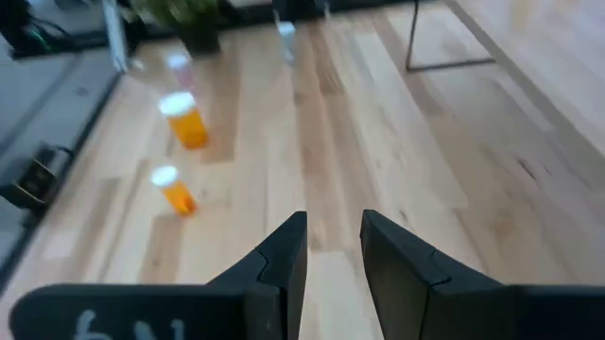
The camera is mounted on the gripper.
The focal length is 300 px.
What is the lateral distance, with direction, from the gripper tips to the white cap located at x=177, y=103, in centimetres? Left 17.7 cm.
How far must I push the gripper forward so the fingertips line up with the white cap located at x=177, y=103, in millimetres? Around 295 mm.
